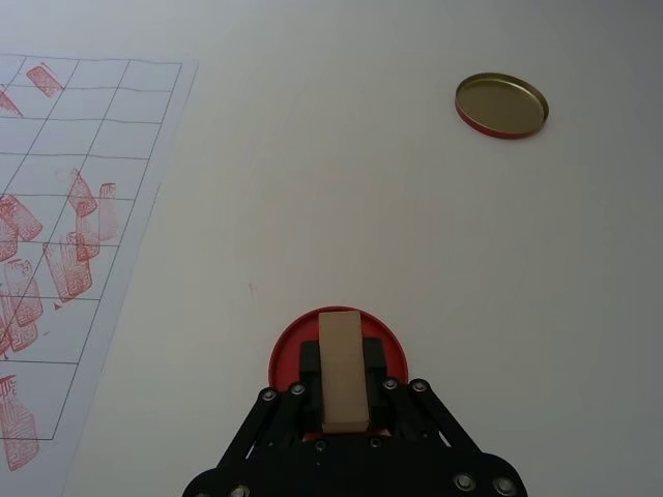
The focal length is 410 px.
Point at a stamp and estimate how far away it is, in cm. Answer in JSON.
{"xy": [17, 419], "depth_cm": 19.6}
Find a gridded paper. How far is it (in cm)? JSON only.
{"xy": [88, 124], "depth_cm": 26.4}
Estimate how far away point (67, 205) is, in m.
0.236
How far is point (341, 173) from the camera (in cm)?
25.6
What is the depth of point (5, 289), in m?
0.217
